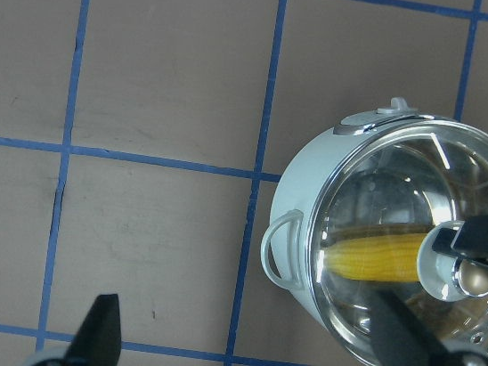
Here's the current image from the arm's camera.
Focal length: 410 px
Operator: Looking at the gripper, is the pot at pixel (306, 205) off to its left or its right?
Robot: right
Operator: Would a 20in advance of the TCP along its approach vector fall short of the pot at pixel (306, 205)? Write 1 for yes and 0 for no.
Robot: 0
